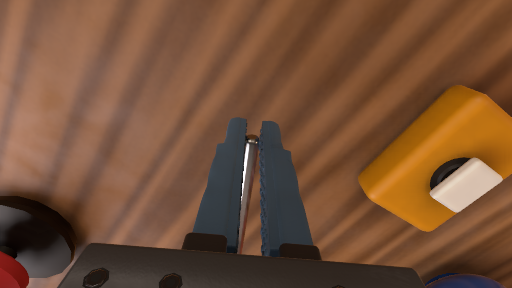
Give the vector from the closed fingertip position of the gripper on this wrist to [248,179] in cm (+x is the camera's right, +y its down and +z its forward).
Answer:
(-0.3, 3.3, 0.6)

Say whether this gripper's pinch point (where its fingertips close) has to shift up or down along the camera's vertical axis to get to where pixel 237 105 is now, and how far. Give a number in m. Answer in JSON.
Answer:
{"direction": "up", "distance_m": 0.022}

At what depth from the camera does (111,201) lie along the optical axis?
0.252 m

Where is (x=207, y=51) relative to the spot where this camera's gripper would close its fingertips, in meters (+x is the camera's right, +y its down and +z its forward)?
(-0.034, -0.059, 0.016)

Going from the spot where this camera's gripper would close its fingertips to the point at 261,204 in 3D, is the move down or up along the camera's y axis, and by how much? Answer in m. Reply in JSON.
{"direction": "down", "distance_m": 0.035}

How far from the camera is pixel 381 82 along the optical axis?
7.70 inches

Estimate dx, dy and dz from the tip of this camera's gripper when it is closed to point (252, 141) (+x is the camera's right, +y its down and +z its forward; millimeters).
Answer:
(0, 7, -7)

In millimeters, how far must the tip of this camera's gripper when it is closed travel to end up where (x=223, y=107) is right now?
49

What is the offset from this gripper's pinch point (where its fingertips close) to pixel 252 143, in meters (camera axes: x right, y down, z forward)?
(0.000, 0.009, -0.007)

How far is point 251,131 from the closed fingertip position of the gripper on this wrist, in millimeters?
48

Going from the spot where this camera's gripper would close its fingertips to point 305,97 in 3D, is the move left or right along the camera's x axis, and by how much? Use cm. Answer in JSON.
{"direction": "right", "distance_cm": 4.1}

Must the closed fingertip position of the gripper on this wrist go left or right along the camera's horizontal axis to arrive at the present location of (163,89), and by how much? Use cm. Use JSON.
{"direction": "left", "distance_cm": 7.1}

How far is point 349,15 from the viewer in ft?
0.569

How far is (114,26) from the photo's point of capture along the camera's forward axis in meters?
0.176

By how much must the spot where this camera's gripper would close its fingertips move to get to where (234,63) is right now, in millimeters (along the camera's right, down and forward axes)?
(-14, -51, 20)

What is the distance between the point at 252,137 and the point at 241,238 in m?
0.090

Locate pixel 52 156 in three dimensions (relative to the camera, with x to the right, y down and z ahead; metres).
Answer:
(-0.184, 0.011, 0.227)

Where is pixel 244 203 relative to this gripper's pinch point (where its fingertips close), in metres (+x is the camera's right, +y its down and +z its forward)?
(-0.007, 0.052, 0.016)
